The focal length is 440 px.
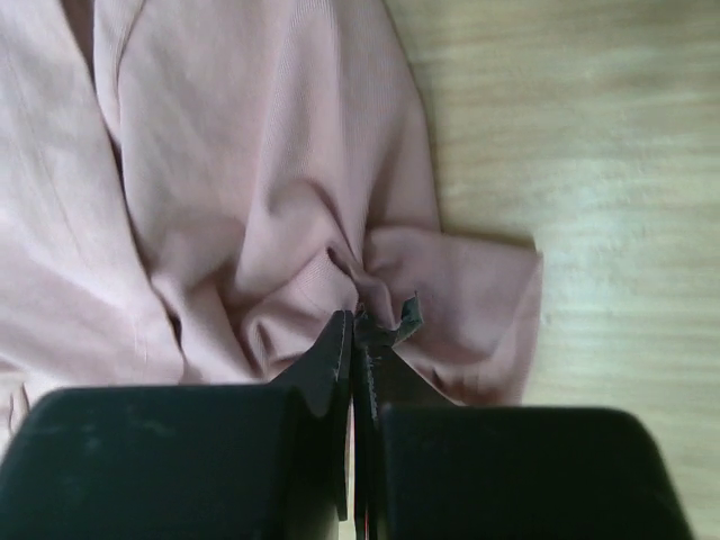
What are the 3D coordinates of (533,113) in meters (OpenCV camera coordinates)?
(0.050, -0.045, 0.127)

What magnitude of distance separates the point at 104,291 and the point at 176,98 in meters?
0.072

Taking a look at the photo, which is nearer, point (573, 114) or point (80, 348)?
point (573, 114)

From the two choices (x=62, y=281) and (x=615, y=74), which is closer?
(x=615, y=74)

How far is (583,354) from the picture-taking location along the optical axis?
5.89 inches

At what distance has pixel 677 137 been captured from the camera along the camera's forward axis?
121 millimetres

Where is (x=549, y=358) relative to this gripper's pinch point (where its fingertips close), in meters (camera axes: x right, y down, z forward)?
(0.068, 0.013, 0.003)

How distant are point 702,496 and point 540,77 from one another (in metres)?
0.159

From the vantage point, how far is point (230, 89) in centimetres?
13.1

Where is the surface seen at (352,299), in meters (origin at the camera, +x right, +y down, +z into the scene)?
(-0.003, 0.010, 0.141)

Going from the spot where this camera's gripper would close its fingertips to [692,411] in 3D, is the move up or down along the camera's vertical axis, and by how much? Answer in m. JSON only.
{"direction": "down", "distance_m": 0.030}

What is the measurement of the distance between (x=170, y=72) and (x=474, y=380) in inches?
5.34

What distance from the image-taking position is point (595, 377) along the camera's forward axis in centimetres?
15.2

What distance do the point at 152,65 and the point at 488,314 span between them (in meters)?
0.125

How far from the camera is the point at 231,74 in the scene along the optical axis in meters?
0.129

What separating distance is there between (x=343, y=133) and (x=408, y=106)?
21 mm

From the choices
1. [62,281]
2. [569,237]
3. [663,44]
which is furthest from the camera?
[62,281]

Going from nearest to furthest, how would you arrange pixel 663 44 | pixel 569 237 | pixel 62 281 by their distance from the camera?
pixel 663 44, pixel 569 237, pixel 62 281

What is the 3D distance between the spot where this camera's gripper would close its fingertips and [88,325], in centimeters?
10.5

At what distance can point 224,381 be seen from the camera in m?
0.161

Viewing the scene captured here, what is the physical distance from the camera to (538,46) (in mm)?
121

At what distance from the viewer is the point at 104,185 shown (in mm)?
132

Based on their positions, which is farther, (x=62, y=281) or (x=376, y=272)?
(x=62, y=281)

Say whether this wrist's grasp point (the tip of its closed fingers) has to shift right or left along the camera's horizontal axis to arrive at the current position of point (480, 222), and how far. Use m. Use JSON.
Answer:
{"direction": "right", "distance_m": 0.041}

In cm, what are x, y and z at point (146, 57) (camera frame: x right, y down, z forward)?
(-6.0, -5.9, 12.2)

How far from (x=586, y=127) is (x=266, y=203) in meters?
0.096

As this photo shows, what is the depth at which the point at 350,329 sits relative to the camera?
12.5cm
